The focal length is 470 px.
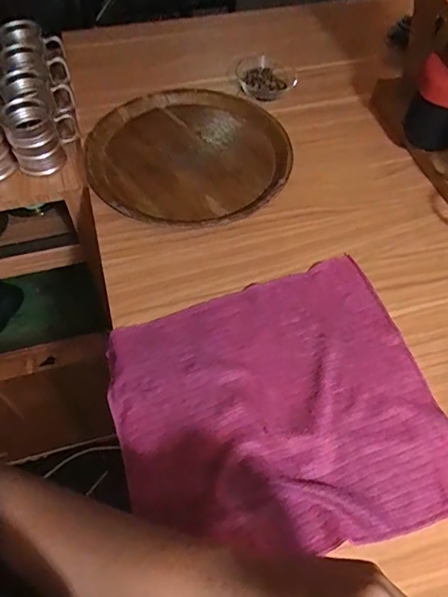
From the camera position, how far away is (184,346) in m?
0.527

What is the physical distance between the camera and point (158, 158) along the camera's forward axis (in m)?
0.686

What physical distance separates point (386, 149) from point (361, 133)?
0.158 feet

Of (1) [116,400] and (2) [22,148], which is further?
(2) [22,148]

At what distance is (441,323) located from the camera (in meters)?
0.552

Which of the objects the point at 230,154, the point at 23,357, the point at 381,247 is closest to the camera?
the point at 381,247

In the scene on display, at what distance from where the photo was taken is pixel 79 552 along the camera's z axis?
0.310m

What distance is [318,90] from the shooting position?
77.3 cm

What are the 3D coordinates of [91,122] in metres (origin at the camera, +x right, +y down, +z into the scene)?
(-0.204, -0.271, 0.729)

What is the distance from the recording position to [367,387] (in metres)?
0.507

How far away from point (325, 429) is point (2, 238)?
26.07 inches

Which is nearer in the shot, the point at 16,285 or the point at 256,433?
the point at 256,433

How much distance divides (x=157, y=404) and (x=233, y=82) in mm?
558

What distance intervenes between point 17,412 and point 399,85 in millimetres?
1055

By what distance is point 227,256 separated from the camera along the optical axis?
23.22 inches

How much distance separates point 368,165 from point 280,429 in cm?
41.4

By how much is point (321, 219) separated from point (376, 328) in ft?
0.554

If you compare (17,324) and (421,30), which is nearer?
(421,30)

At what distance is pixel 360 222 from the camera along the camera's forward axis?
0.632 meters

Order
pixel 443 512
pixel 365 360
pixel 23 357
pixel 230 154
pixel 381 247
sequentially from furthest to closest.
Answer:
pixel 23 357 → pixel 230 154 → pixel 381 247 → pixel 365 360 → pixel 443 512

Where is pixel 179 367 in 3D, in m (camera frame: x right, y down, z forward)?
(-0.048, 0.075, 0.514)

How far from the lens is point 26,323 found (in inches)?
43.92

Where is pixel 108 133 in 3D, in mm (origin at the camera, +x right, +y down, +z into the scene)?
(-173, -246, 707)
